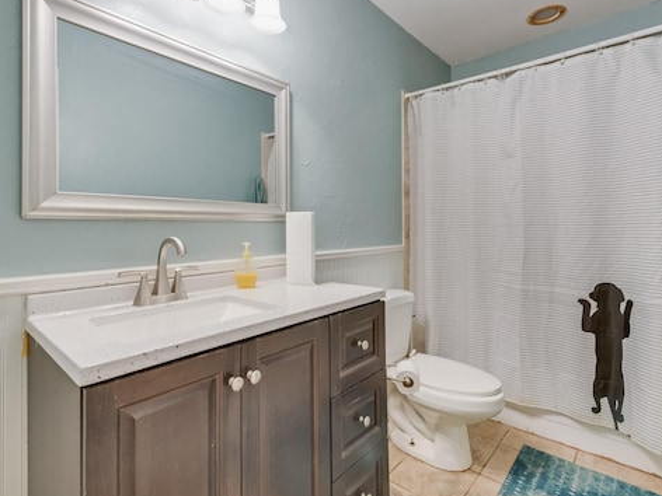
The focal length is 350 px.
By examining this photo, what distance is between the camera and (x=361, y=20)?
188cm

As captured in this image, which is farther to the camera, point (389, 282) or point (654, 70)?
point (389, 282)

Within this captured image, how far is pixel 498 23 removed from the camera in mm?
2181

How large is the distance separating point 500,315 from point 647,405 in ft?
2.07

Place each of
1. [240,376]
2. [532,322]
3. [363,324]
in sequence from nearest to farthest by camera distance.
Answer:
[240,376] < [363,324] < [532,322]

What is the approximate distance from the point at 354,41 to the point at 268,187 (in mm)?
1020

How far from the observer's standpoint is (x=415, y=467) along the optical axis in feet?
5.51

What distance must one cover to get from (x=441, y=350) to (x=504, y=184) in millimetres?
994

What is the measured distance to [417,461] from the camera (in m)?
1.72

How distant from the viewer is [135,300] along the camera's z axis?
99 centimetres

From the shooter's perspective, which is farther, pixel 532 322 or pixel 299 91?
pixel 532 322

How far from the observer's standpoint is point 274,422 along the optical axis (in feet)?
2.77

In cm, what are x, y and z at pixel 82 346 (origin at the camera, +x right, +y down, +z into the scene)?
(-47, 19, 65)

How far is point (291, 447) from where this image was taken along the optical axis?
0.89 metres

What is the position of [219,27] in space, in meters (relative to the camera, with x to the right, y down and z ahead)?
(-0.40, -0.79, 1.21)

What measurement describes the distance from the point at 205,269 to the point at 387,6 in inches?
72.2

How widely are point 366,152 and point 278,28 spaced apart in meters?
0.84

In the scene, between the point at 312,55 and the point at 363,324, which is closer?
the point at 363,324

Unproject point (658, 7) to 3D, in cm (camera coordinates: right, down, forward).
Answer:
(184, -136, 204)

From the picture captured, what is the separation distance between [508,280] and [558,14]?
1634mm

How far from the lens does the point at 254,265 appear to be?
53.7 inches

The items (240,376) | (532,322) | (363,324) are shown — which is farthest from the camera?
(532,322)

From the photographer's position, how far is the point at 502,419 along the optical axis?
207cm
